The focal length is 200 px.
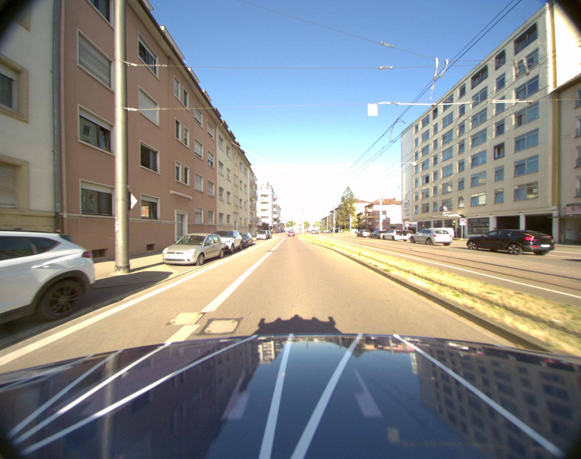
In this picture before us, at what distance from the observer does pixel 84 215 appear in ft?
29.1

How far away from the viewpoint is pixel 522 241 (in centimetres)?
1213

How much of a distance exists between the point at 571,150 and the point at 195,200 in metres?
35.4

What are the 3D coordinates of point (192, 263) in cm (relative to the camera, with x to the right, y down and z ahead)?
(-428, 138, 881)

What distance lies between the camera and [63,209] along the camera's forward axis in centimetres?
775

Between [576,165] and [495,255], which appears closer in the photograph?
[495,255]

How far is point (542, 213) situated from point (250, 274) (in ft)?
103

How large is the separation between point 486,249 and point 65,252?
20812mm

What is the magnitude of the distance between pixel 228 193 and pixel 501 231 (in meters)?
36.6

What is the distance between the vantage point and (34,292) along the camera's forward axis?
334cm

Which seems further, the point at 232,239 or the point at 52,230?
the point at 232,239

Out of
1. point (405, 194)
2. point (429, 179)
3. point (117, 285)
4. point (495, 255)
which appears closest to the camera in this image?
point (117, 285)

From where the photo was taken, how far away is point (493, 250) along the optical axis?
1387 cm

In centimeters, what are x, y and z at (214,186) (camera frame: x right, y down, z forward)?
(-858, -502, 2257)

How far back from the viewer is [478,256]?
12.6 meters

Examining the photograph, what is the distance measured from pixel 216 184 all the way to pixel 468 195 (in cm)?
3528

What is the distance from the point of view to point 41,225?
7184 millimetres

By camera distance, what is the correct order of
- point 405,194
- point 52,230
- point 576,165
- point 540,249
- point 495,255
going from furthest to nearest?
point 405,194 > point 576,165 > point 495,255 > point 540,249 > point 52,230

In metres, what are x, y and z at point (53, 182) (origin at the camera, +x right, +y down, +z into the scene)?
(-8.70, -1.80, 7.44)

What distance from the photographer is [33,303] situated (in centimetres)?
328

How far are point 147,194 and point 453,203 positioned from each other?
40461mm

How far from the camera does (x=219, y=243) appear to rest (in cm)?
1158

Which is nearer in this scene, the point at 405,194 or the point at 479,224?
the point at 479,224
